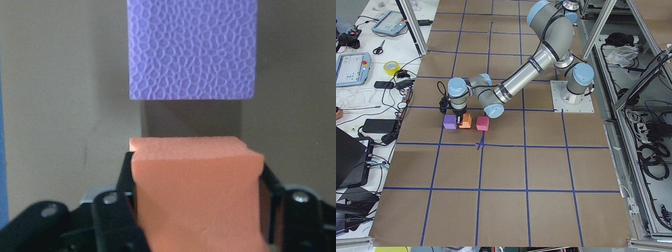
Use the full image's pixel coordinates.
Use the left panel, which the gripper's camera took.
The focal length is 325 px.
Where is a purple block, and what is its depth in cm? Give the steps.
Location: (192, 34)
Edge pixels: (128, 34), (256, 34)
Apparent size = 256 - 128 = 128 px
Physical size ≈ 5.9 cm
Distance from the camera = focal length · physical size / apparent size = 325 · 5.9 / 128 = 15.0 cm
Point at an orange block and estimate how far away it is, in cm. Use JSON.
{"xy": [196, 194], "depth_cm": 14.5}
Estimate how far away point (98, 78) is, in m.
0.213
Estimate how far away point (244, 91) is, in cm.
15.2
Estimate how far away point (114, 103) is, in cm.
21.5
